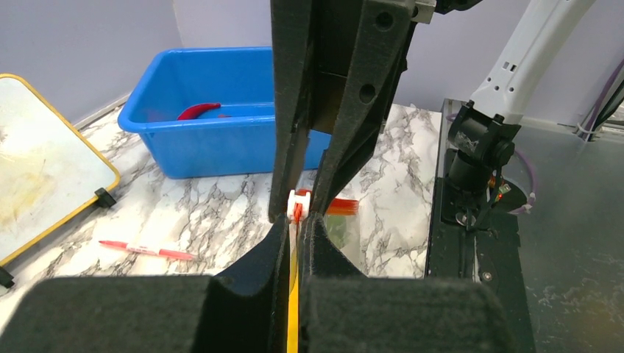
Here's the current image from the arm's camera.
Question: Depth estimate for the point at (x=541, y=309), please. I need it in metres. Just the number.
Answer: 0.387

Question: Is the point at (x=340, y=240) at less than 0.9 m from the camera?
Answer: yes

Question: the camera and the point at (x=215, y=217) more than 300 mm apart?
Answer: yes

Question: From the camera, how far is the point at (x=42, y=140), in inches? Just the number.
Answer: 17.7

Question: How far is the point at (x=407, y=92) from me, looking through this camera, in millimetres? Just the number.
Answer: 801

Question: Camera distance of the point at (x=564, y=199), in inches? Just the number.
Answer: 21.1

